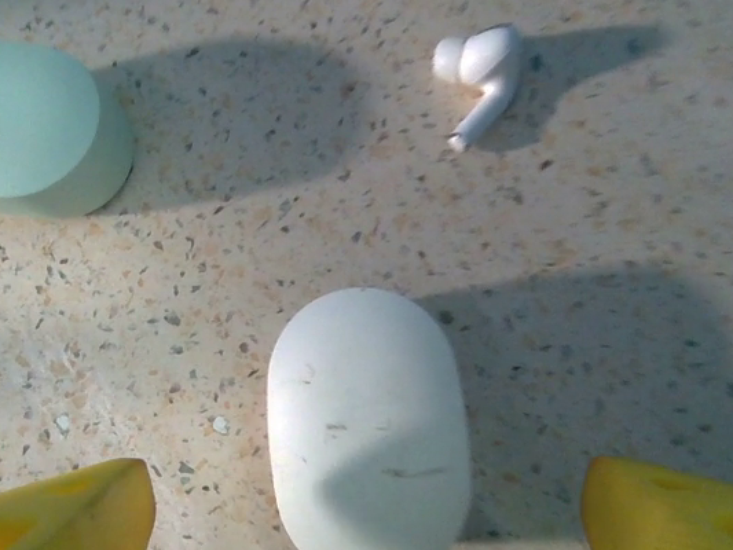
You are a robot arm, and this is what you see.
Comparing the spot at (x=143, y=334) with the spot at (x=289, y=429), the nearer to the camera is the spot at (x=289, y=429).
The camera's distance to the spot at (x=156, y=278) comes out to 14.2 cm.
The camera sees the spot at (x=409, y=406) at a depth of 10.2 cm.
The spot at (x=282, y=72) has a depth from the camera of 15.2 cm.
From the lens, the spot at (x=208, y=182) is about 14.7 cm away.
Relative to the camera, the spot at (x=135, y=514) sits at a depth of 8.6 cm.
